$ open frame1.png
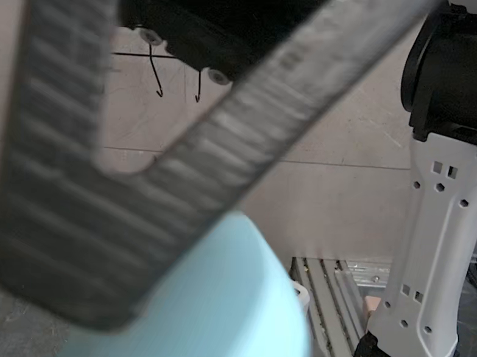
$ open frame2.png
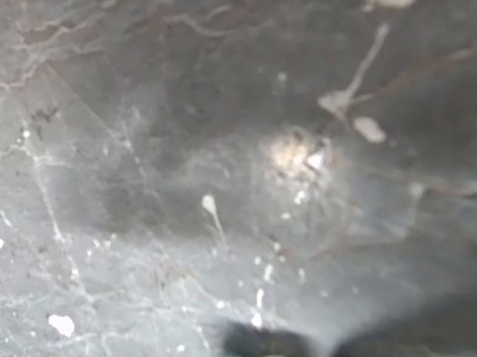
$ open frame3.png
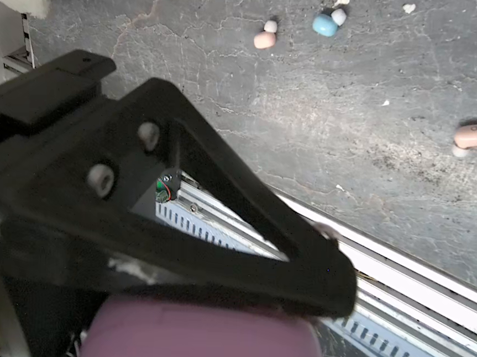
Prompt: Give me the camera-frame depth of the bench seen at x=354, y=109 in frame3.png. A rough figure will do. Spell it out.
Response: thirty-five centimetres

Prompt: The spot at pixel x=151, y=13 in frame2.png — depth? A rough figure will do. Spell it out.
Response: eight centimetres

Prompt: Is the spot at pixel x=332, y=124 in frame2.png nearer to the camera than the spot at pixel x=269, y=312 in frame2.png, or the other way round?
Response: the spot at pixel x=332, y=124 in frame2.png

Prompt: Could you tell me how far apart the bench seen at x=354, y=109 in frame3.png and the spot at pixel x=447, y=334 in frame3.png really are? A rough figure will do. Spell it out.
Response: twenty-three centimetres

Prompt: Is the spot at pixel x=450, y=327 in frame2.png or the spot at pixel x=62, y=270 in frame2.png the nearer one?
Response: the spot at pixel x=450, y=327 in frame2.png

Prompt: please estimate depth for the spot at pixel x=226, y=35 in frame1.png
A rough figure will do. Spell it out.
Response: ten centimetres

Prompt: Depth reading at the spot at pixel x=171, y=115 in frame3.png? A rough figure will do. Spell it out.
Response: eleven centimetres

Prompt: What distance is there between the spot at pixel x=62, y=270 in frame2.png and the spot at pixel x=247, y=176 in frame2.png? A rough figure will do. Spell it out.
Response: six centimetres

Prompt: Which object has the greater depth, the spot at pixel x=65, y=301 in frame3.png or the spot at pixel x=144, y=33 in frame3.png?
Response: the spot at pixel x=144, y=33 in frame3.png

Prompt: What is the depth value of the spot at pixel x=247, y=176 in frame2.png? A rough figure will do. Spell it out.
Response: nine centimetres

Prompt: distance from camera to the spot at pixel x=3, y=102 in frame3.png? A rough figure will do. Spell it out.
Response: ten centimetres

